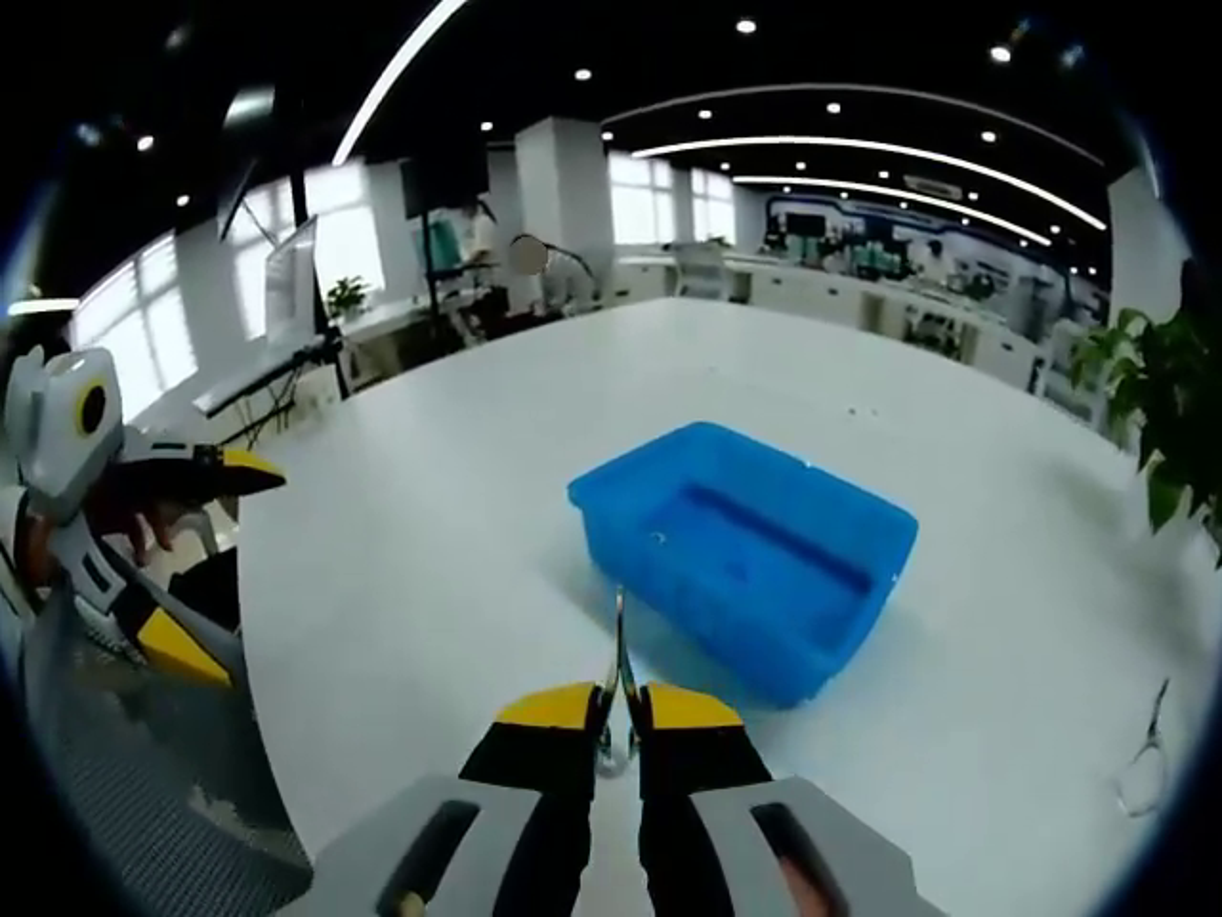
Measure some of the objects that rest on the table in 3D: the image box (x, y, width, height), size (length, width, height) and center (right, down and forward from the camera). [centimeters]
- blue plastic bin: [569, 422, 349, 285], [16.9, 12.5, 5.3], [7.4, 4.5, 21.1] cm

